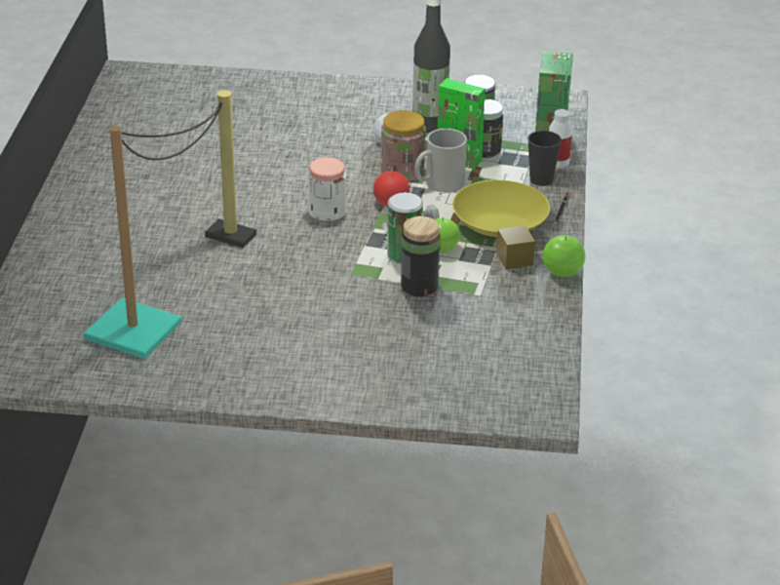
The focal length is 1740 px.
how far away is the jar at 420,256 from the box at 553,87 about 0.61 m
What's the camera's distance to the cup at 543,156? about 3.46 m
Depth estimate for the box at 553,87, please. about 3.54 m
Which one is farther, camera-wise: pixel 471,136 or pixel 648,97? pixel 648,97
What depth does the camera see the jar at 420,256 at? about 3.13 m
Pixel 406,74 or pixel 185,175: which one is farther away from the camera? pixel 406,74
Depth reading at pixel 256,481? about 3.82 m
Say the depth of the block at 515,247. about 3.24 m
